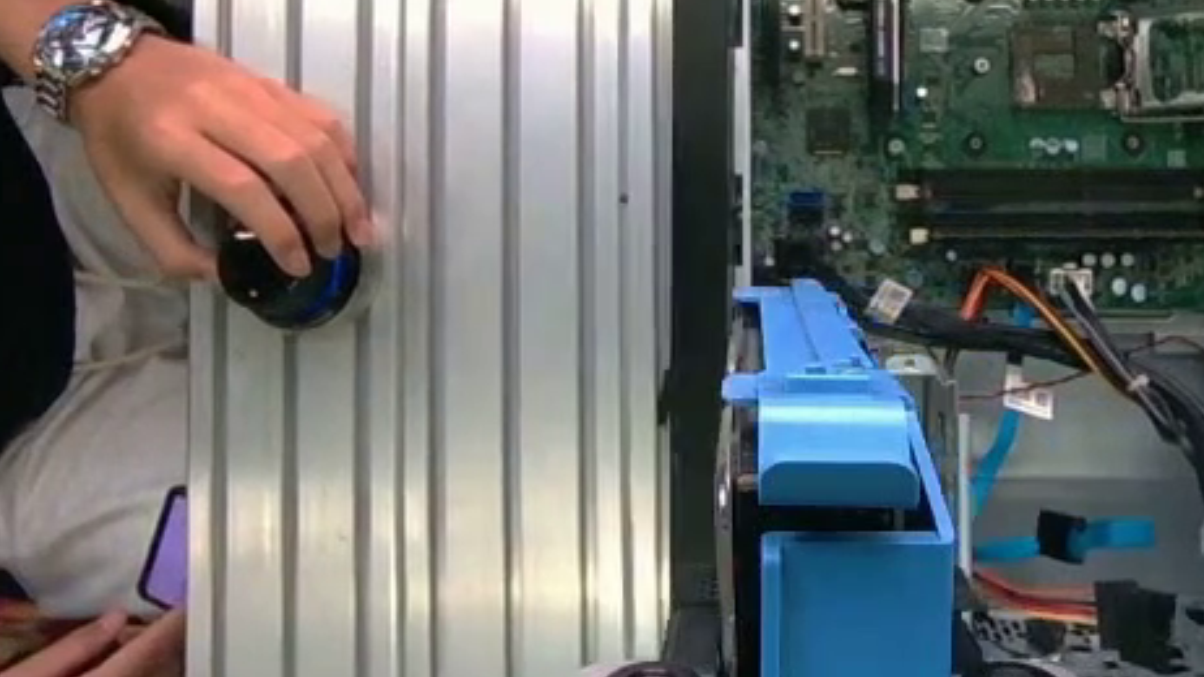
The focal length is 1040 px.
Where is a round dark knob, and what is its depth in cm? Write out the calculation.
Position in the image: (293, 285)
Edge pixels: (220, 272), (356, 295)
Size in the image = sqrt((356 - 220)^2 + (295 - 272)^2) = 138 px
True size: about 6.3 cm
Depth = focal length * true size / size in the image = 1040 * 6.3 / 138 = 47.5 cm
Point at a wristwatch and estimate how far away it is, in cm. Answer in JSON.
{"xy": [84, 45], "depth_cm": 51.4}
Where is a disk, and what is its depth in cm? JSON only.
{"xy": [845, 597], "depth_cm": 10.5}
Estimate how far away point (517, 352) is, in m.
0.54
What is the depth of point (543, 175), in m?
0.54
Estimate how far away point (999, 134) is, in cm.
50.0
